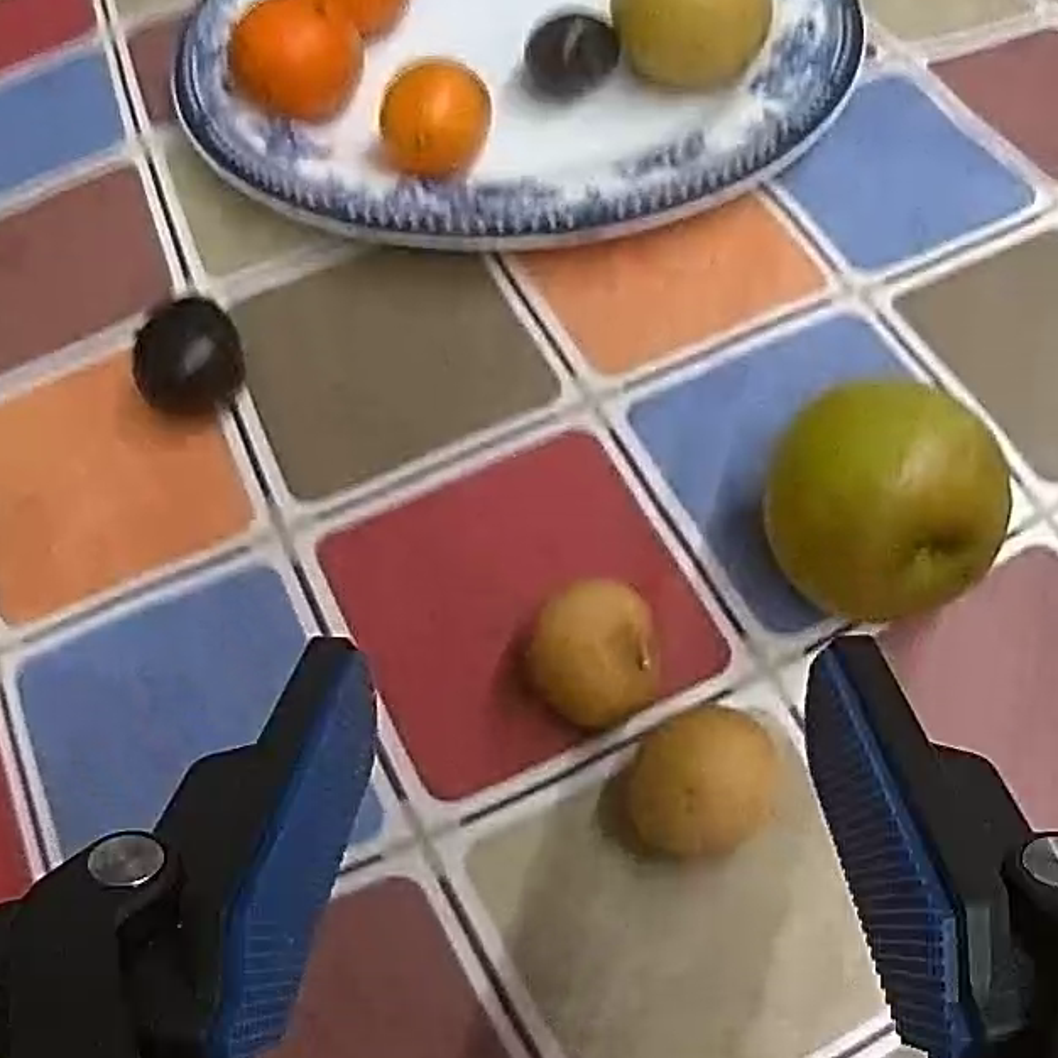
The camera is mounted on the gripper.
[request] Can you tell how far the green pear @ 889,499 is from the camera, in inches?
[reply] It's roughly 7.1 inches from the lens.
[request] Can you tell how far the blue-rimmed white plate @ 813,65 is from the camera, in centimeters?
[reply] That's 29.3 centimeters.
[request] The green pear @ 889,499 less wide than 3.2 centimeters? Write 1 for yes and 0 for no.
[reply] 0
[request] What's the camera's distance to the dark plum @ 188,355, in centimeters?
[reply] 22.3 centimeters or so.
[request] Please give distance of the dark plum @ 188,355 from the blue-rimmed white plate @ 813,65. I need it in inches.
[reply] The distance is about 7.6 inches.
